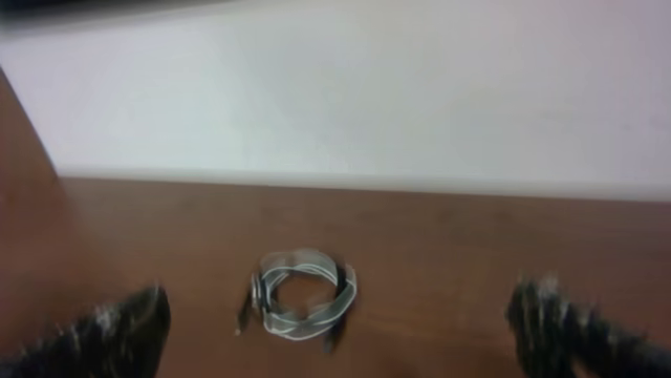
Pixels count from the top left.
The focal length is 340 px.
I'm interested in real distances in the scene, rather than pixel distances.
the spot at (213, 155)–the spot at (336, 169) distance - 293 millimetres
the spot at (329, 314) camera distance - 415 millimetres
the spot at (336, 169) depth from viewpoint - 712 millimetres
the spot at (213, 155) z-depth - 785 millimetres
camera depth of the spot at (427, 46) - 558 millimetres
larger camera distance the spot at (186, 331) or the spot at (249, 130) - the spot at (249, 130)
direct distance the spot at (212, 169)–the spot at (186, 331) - 456 millimetres
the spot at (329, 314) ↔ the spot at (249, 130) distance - 451 millimetres
